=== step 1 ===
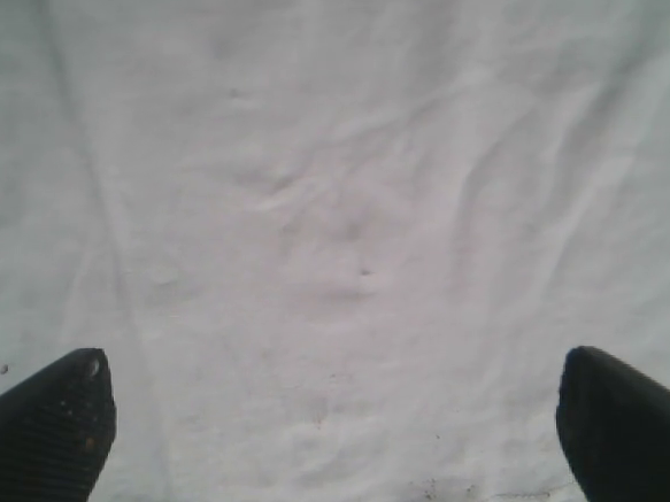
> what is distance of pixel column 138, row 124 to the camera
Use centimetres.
About 17.9 cm.
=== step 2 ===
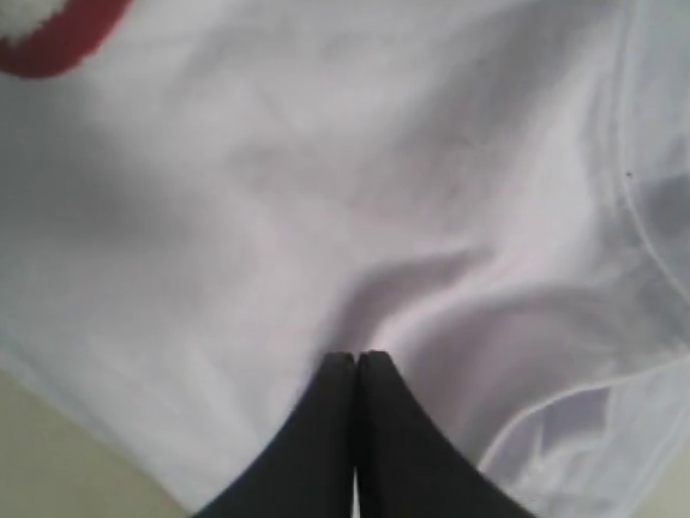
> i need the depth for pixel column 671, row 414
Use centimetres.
About 20.4 cm.
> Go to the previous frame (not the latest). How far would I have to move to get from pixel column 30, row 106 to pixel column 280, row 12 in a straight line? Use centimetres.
About 8.2 cm.
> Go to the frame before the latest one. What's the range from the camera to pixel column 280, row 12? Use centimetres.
About 17.1 cm.
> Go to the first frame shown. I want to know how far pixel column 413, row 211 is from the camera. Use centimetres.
About 19.8 cm.
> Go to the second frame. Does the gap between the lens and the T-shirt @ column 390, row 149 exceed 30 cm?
No.
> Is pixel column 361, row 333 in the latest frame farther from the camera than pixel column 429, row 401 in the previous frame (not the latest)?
No.
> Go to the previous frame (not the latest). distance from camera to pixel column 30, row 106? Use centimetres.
About 17.3 cm.
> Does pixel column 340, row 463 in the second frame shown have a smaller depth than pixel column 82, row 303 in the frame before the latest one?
Yes.
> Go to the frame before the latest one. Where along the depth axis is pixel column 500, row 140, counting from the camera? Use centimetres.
About 19.5 cm.
